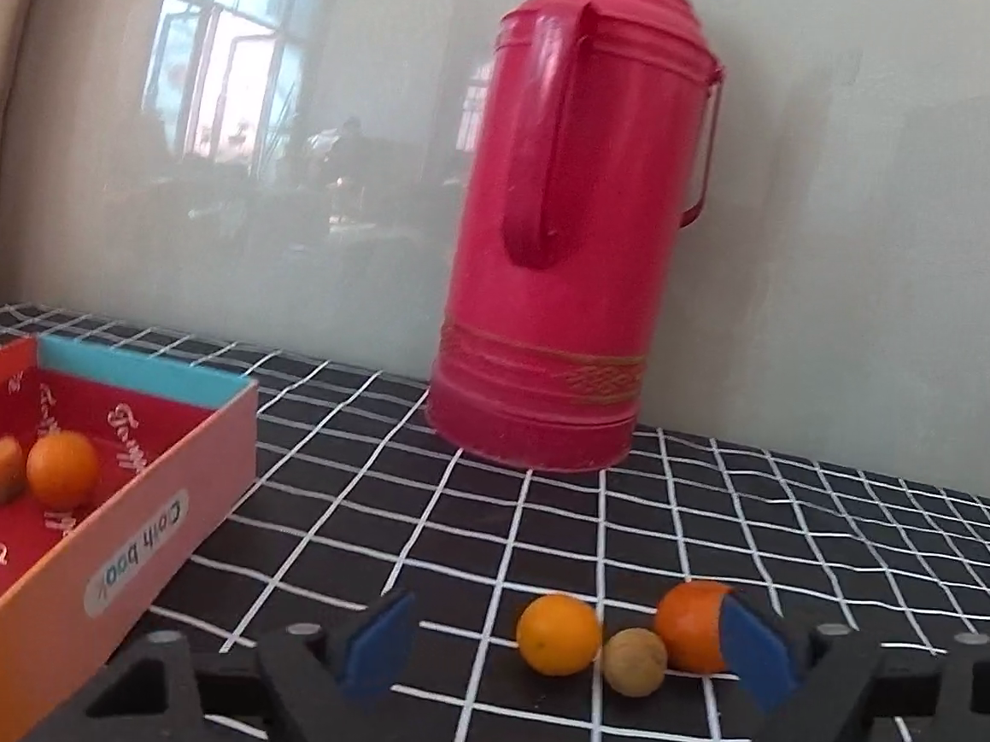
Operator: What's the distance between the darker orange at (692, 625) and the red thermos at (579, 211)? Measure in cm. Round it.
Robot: ~23 cm.
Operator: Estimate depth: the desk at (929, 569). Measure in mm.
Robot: ~376 mm.
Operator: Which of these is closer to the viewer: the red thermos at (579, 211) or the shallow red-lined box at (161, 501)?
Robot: The shallow red-lined box.
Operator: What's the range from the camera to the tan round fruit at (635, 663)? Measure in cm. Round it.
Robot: ~22 cm.
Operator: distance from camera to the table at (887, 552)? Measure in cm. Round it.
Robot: ~38 cm.
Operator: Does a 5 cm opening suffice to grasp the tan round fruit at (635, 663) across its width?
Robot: Yes.
